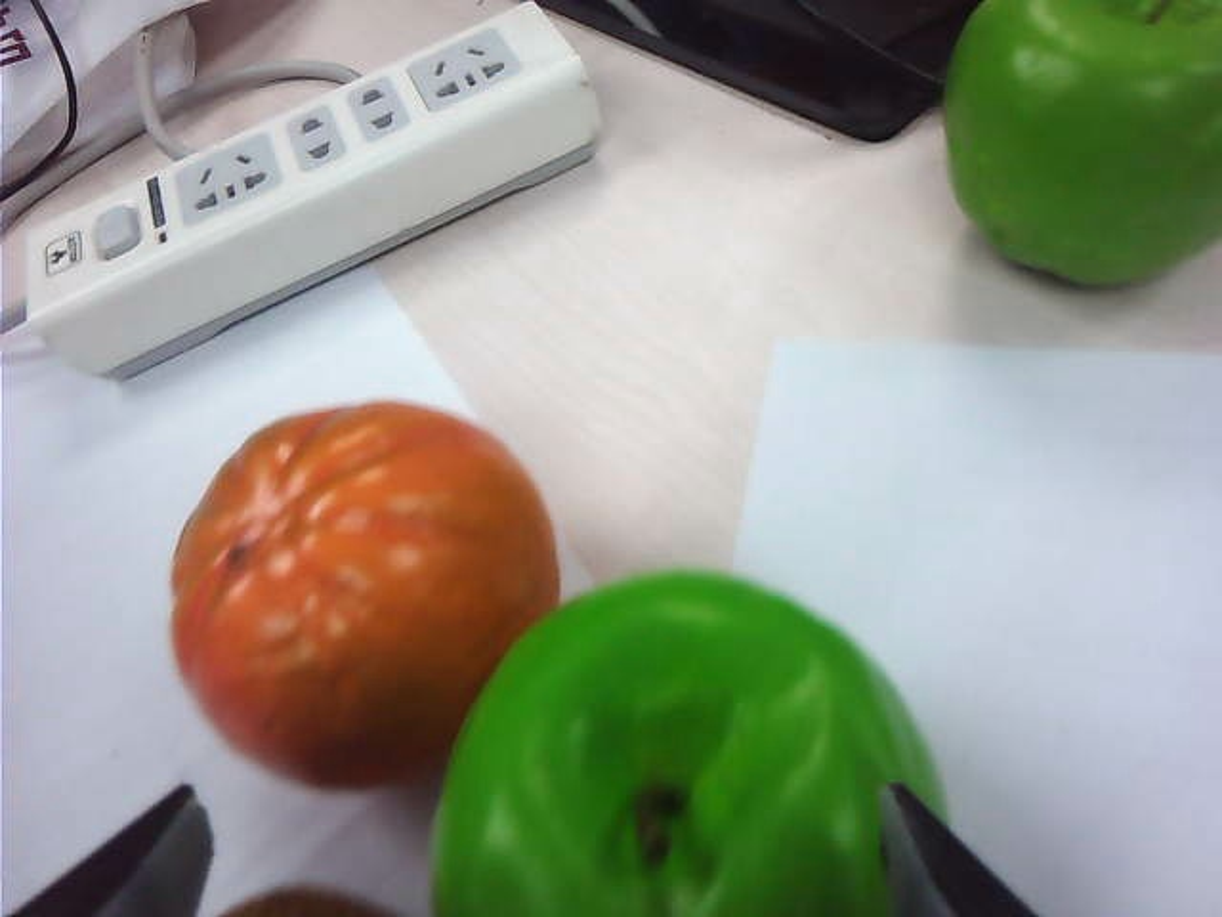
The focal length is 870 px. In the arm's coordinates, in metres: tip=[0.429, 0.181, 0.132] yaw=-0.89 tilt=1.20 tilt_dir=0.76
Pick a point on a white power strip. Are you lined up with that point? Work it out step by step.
White power strip: pixel (138, 276)
Spot straight below the gripper: (597, 853)
Gap right in the picture ≈ -0.164 m
Gap up in the picture ≈ 0.180 m
Picture right, in the arm's axes = (cos(yaw), sin(yaw)) = (cos(-0.89), sin(-0.89)) = (0.629, -0.777)
Picture up, in the arm's axes = (-sin(yaw), cos(yaw)) = (0.777, 0.629)
Move = gap right × picture right + gap up × picture up = -0.164 × (0.629, -0.777) + 0.180 × (0.777, 0.629) = (0.037, 0.241) m
Goal = tip + move = (0.429, 0.181) + (0.037, 0.241) = (0.466, 0.422) m
Length of the move = √(0.037² + 0.241²) = 0.244 m
Lined up (within 0.02 m)? 0.244 ≥ 0.02, so no
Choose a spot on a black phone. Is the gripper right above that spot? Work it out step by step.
Black phone: pixel (850, 65)
Spot straight below the gripper: (597, 853)
Gap right in the picture ≈ 0.067 m
Gap up in the picture ≈ 0.259 m
Picture right, in the arm's axes = (cos(yaw), sin(yaw)) = (cos(-0.89), sin(-0.89)) = (0.629, -0.777)
Picture up, in the arm's axes = (-sin(yaw), cos(yaw)) = (0.777, 0.629)
Move = gap right × picture right + gap up × picture up = 0.067 × (0.629, -0.777) + 0.259 × (0.777, 0.629) = (0.243, 0.111) m
Goal = tip + move = (0.429, 0.181) + (0.243, 0.111) = (0.672, 0.292) m
Length of the move = √(0.243² + 0.111²) = 0.267 m
Lined up (within 0.02 m)? 0.267 ≥ 0.02, so no
